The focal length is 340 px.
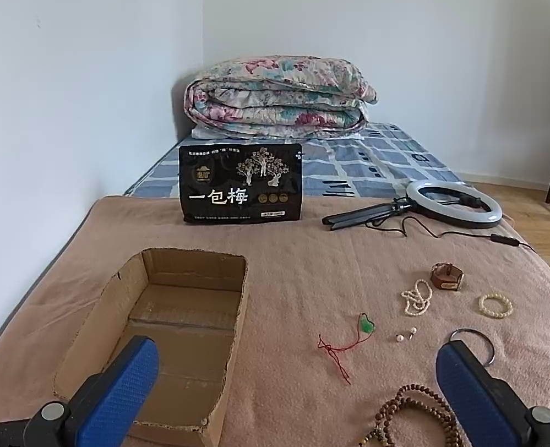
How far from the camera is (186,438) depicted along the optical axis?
0.791 feet

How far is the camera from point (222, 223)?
662 mm

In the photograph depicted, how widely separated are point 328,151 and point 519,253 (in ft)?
2.465

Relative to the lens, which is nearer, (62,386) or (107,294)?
(62,386)

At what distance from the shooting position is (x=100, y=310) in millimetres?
365

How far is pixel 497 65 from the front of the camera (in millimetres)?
1503

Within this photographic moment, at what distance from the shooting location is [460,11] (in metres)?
1.387

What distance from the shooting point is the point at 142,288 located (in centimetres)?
46.6

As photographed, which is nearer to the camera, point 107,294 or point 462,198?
point 107,294

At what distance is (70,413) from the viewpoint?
2.60 inches

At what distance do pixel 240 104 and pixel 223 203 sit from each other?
73.0cm

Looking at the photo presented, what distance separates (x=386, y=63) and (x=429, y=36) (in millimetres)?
305

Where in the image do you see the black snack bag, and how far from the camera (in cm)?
[241, 184], 64.2 cm

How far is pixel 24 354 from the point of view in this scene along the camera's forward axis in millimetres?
345

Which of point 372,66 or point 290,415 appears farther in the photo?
point 372,66

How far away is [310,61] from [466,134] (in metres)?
1.118

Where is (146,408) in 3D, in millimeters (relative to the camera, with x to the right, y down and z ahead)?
(-138, 192, 301)

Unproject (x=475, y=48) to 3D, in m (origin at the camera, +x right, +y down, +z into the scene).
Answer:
(1.102, -1.010, 1.477)
